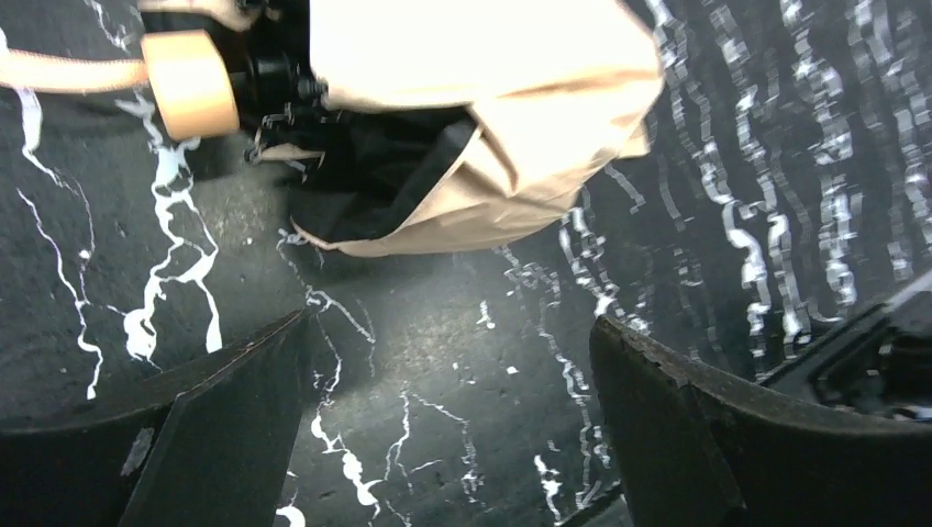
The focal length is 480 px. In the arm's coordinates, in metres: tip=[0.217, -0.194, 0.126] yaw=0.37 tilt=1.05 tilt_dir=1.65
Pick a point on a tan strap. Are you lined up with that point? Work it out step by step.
Tan strap: pixel (46, 74)
Where the gripper would land if lowered straight down: (365, 321)
Error right in the picture ≈ -0.126 m
Error up in the picture ≈ 0.092 m
Picture right, in the arm's axes = (cos(yaw), sin(yaw)) = (cos(0.37), sin(0.37)) = (0.932, 0.362)
Picture up, in the arm's axes = (-sin(yaw), cos(yaw)) = (-0.362, 0.932)
Move = error right × picture right + error up × picture up = -0.126 × (0.932, 0.362) + 0.092 × (-0.362, 0.932) = (-0.151, 0.040) m
Goal = tip + move = (0.217, -0.194) + (-0.151, 0.040) = (0.066, -0.154) m
Distance to move = √((-0.151)² + 0.040²) = 0.156 m
Lined up (within 0.02 m)? 0.156 ≥ 0.02, so no
